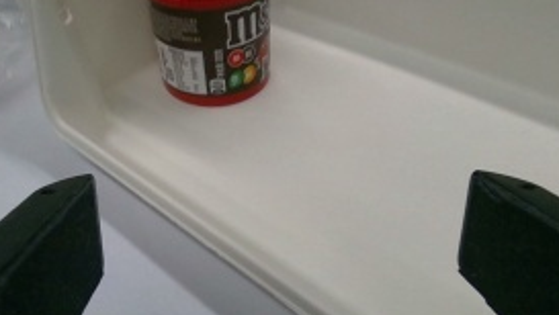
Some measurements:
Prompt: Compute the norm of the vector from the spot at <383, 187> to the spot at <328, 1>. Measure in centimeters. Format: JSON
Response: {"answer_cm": 15.8}

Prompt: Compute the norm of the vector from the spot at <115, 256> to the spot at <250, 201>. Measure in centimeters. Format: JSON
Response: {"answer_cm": 6.3}

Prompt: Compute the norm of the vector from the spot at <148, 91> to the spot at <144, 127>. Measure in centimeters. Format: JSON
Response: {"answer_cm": 3.3}

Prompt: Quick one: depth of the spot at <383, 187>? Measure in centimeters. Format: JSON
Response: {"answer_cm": 21.2}

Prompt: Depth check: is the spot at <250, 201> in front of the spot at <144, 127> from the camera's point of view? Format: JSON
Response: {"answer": true}

